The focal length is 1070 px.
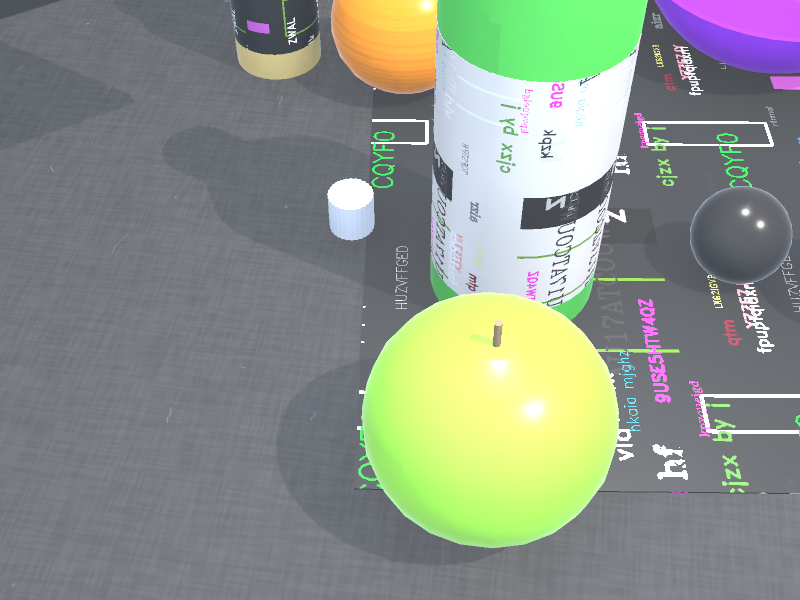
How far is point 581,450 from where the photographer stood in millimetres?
322

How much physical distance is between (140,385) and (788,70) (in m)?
0.335

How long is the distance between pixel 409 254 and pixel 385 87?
0.098m

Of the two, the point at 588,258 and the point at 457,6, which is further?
the point at 588,258

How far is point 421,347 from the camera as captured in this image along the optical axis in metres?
0.332

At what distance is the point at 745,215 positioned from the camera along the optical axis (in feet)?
1.374

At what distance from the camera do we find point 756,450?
392mm

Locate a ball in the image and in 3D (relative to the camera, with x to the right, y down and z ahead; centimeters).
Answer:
(741,235), at (13.3, -2.5, 41.8)

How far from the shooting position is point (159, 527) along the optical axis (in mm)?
373

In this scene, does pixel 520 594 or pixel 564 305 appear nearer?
pixel 520 594

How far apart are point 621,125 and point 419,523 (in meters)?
0.152

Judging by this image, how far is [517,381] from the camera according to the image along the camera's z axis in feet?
1.046

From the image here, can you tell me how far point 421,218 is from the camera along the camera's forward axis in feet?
1.551

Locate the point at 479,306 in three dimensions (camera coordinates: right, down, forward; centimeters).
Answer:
(2.5, 0.2, 34.0)

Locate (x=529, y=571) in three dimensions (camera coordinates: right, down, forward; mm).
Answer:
(44, 91, 362)

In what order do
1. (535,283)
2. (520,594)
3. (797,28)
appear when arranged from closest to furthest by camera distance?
(520,594) < (535,283) < (797,28)

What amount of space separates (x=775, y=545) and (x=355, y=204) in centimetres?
21.0

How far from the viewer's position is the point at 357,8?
19.23 inches
